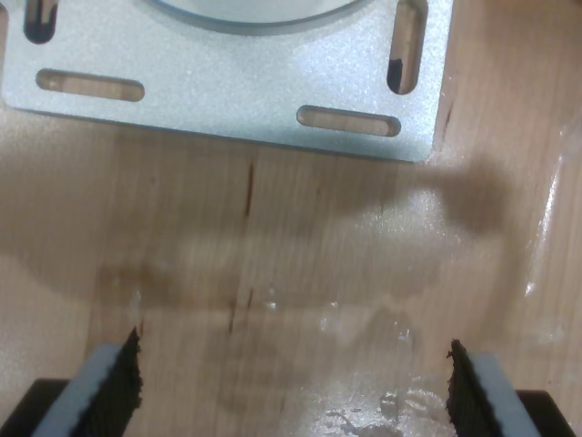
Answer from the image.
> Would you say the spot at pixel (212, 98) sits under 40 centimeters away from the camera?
yes
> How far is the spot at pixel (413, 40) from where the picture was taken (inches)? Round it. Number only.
7
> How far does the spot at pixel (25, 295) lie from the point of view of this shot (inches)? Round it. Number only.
7
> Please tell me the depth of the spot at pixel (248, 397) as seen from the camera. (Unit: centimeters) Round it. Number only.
18
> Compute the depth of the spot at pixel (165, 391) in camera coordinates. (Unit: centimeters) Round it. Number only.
18
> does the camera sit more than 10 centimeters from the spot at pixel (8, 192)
yes
